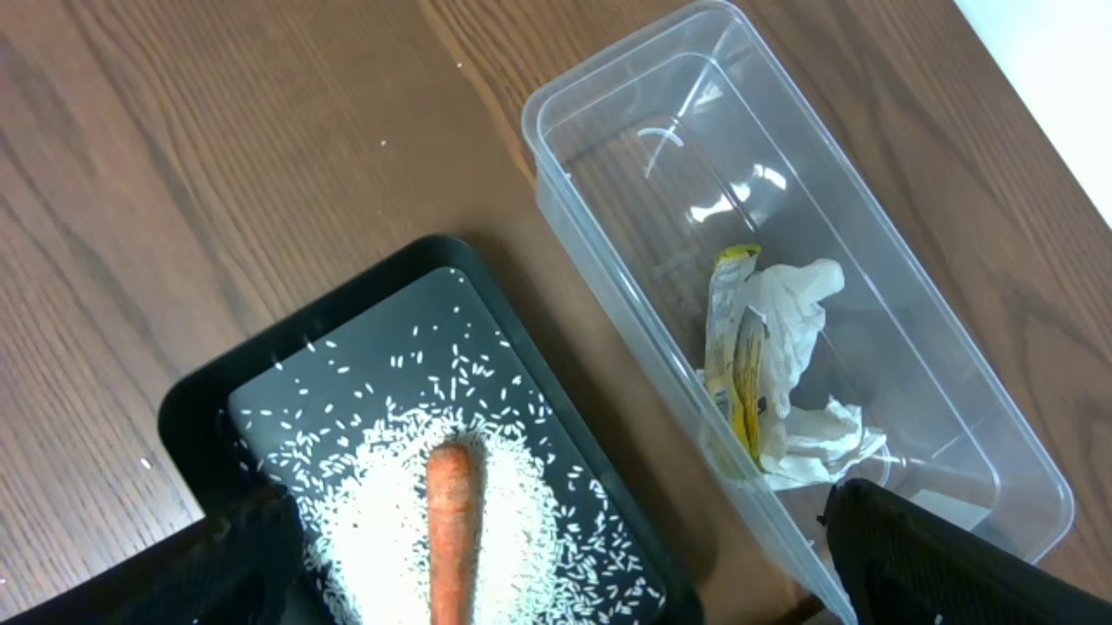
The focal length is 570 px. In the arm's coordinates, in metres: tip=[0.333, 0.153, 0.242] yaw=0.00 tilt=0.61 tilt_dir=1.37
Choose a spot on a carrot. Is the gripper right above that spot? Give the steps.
Carrot: at (450, 539)
Going straight down, the gripper lands at: (498, 427)
Error right in the image ≈ -0.025 m
Error up in the image ≈ -0.061 m
Image right, in the arm's axes = (cos(yaw), sin(yaw)) = (cos(0.00), sin(0.00)) = (1.000, 0.000)
Image up, in the arm's axes = (-sin(yaw), cos(yaw)) = (0.000, 1.000)
Move = error right * image right + error up * image up = -0.025 * (1.000, 0.000) + (-0.061) * (0.000, 1.000) = (-0.025, -0.061) m
Goal = tip + move = (0.333, 0.153) + (-0.025, -0.061) = (0.308, 0.092) m
Length of the move = sqrt((-0.025)^2 + (-0.061)^2) = 0.066 m
Lined up (within 0.02 m)? 0.066 >= 0.02, so no
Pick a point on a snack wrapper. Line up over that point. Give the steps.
Snack wrapper: at (739, 375)
Going straight down, the gripper lands at: (498, 427)
Error right in the image ≈ 0.123 m
Error up in the image ≈ 0.031 m
Image right, in the arm's axes = (cos(yaw), sin(yaw)) = (cos(0.00), sin(0.00)) = (1.000, 0.000)
Image up, in the arm's axes = (-sin(yaw), cos(yaw)) = (0.000, 1.000)
Move = error right * image right + error up * image up = 0.123 * (1.000, 0.000) + 0.031 * (0.000, 1.000) = (0.123, 0.031) m
Goal = tip + move = (0.333, 0.153) + (0.123, 0.031) = (0.456, 0.184) m
Length of the move = sqrt(0.123^2 + 0.031^2) = 0.127 m
Lined up before the move (within 0.02 m)? 0.127 >= 0.02, so no
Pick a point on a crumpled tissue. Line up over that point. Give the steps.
Crumpled tissue: at (791, 348)
Going straight down, the gripper lands at: (498, 427)
Error right in the image ≈ 0.160 m
Error up in the image ≈ 0.047 m
Image right, in the arm's axes = (cos(yaw), sin(yaw)) = (cos(0.00), sin(0.00)) = (1.000, 0.000)
Image up, in the arm's axes = (-sin(yaw), cos(yaw)) = (0.000, 1.000)
Move = error right * image right + error up * image up = 0.160 * (1.000, 0.000) + 0.047 * (0.000, 1.000) = (0.160, 0.047) m
Goal = tip + move = (0.333, 0.153) + (0.160, 0.047) = (0.493, 0.200) m
Length of the move = sqrt(0.160^2 + 0.047^2) = 0.167 m
Lined up before the move (within 0.02 m)? 0.167 >= 0.02, so no
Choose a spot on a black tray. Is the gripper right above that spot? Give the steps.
Black tray: at (228, 408)
Going straight down, the gripper lands at: (498, 427)
Error right in the image ≈ -0.156 m
Error up in the image ≈ 0.009 m
Image right, in the arm's axes = (cos(yaw), sin(yaw)) = (cos(0.00), sin(0.00)) = (1.000, 0.000)
Image up, in the arm's axes = (-sin(yaw), cos(yaw)) = (0.000, 1.000)
Move = error right * image right + error up * image up = -0.156 * (1.000, 0.000) + 0.009 * (0.000, 1.000) = (-0.156, 0.009) m
Goal = tip + move = (0.333, 0.153) + (-0.156, 0.009) = (0.177, 0.162) m
Length of the move = sqrt((-0.156)^2 + 0.009^2) = 0.156 m
Lined up (within 0.02 m)? 0.156 >= 0.02, so no
